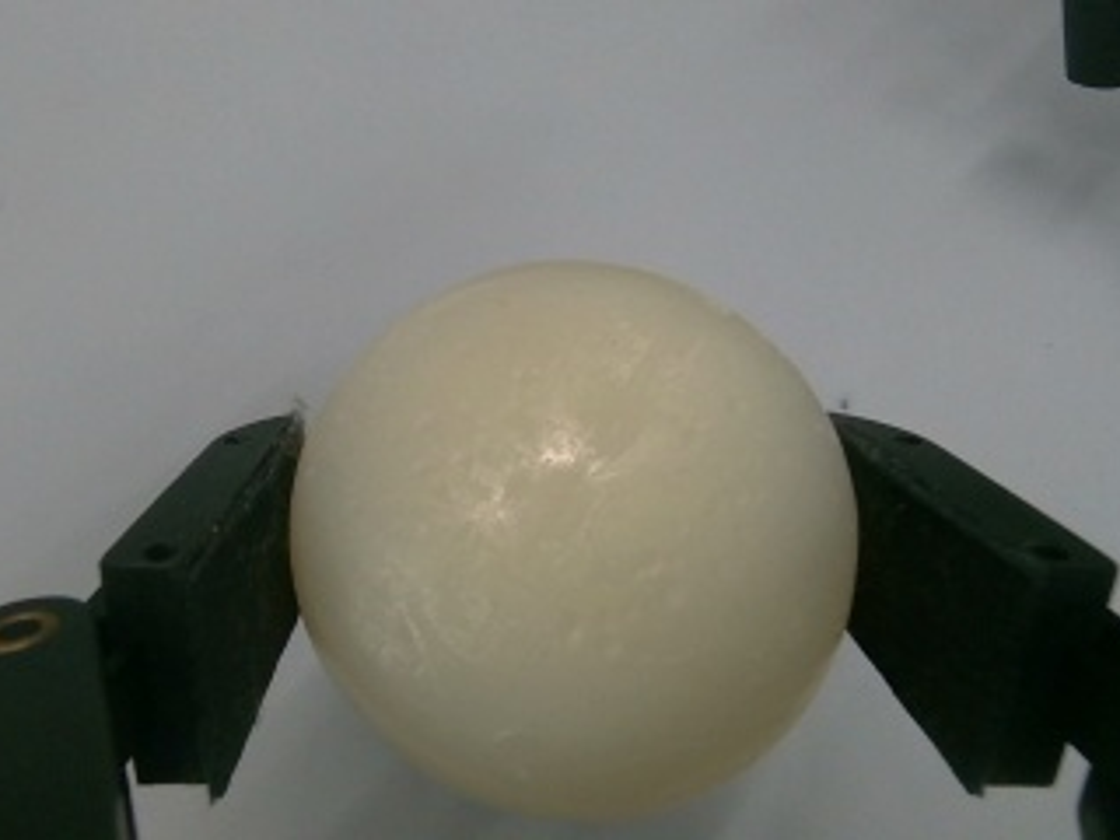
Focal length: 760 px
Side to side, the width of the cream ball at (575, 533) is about 59 millimetres.
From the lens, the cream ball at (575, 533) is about 72 millimetres away.
